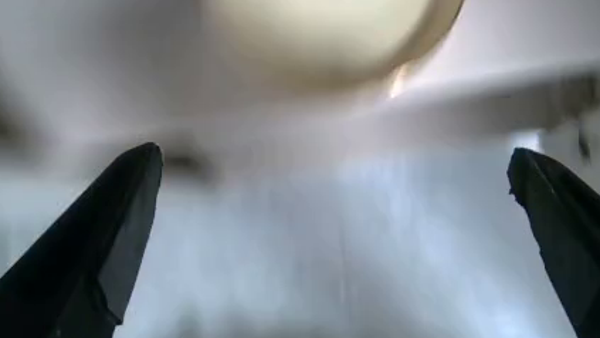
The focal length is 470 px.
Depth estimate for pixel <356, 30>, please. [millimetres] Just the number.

276

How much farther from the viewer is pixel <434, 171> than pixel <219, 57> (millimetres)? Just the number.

355

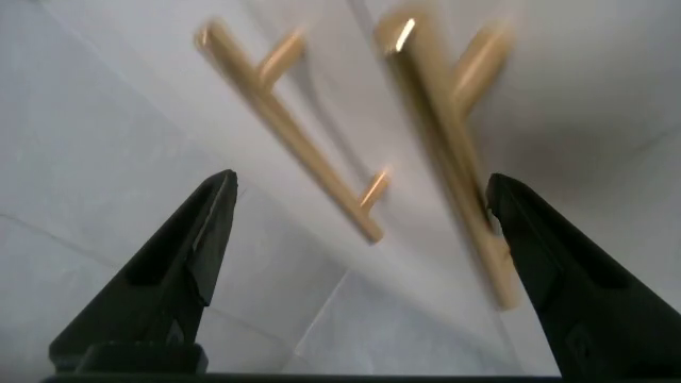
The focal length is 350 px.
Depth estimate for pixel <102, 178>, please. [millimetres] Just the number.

449

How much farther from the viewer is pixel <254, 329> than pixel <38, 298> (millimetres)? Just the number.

265

